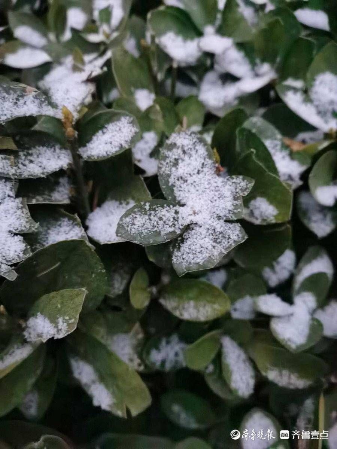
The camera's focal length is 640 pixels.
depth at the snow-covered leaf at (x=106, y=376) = 26.0 cm.
